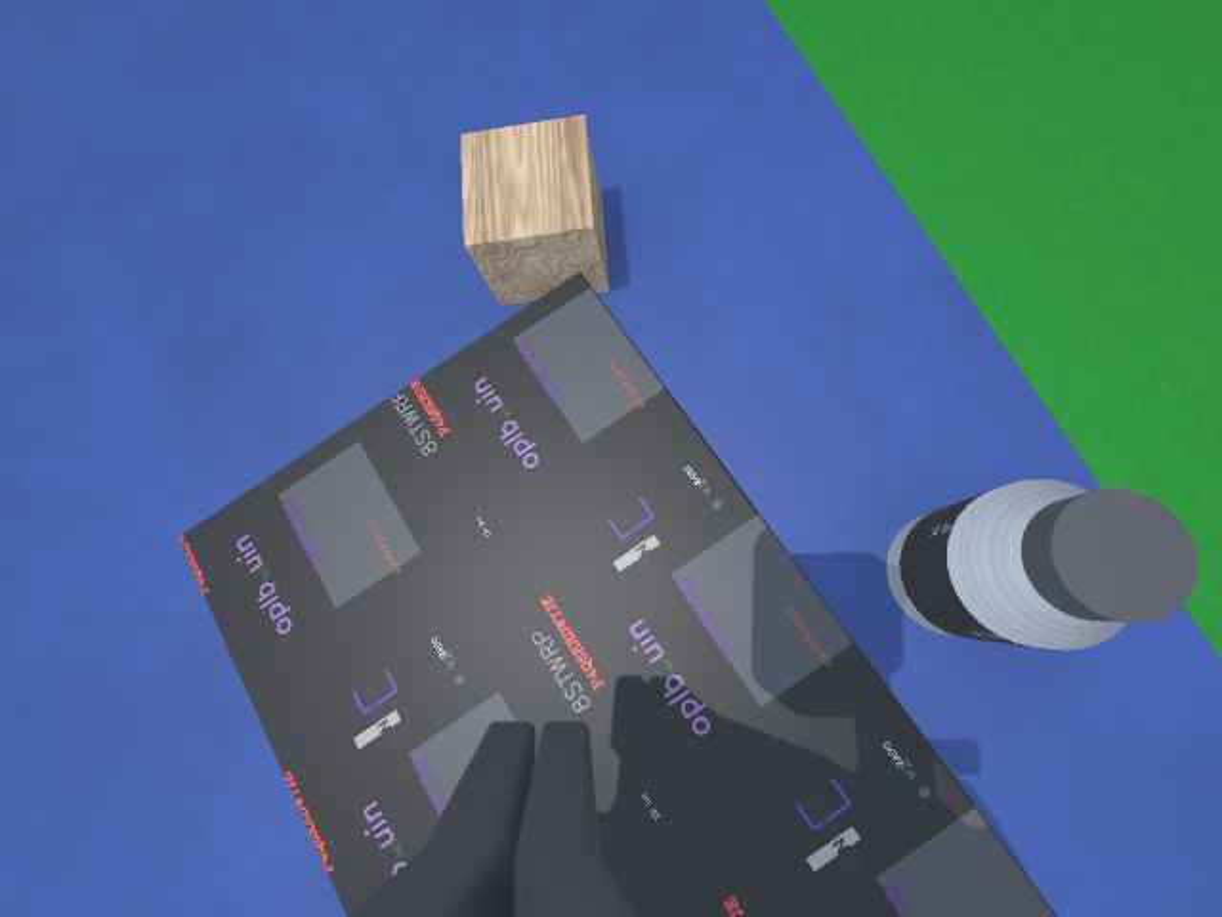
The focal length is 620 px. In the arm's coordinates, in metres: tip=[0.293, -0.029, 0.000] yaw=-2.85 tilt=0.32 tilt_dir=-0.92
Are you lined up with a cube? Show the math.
Cube: at (533, 209)
Spot straight below the gripper: (596, 708)
Gap right in the picture ≈ -0.031 m
Gap up in the picture ≈ 0.165 m
Picture right, in the arm's axes = (cos(yaw), sin(yaw)) = (cos(-2.85), sin(-2.85)) = (-0.958, -0.287)
Picture up, in the arm's axes = (-sin(yaw), cos(yaw)) = (0.287, -0.958)
Move = gap right × picture right + gap up × picture up = -0.031 × (-0.958, -0.287) + 0.165 × (0.287, -0.958) = (0.077, -0.149) m
Target = tip + move = (0.293, -0.029) + (0.077, -0.149) = (0.370, -0.178) m
Length of the move = √(0.077² + (-0.149)²) = 0.168 m
Lined up (within 0.02 m)? 0.168 ≥ 0.02, so no
